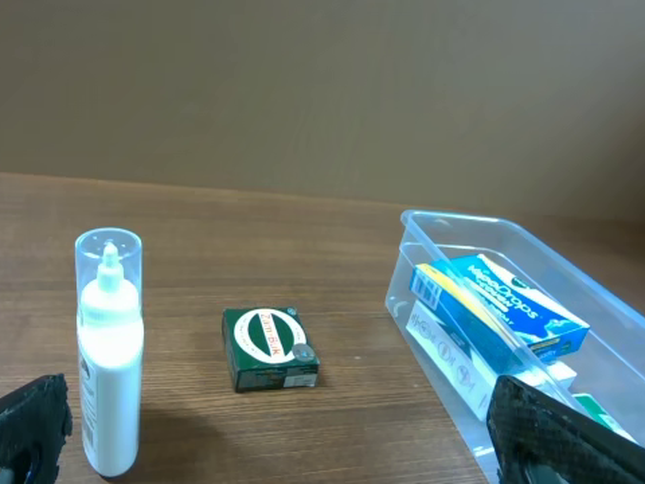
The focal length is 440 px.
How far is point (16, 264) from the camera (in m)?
0.397
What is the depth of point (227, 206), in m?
0.570
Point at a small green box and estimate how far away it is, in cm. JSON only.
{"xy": [273, 360], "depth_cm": 31.4}
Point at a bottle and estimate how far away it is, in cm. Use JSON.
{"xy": [109, 250], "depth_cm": 20.0}
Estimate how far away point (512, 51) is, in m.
0.584
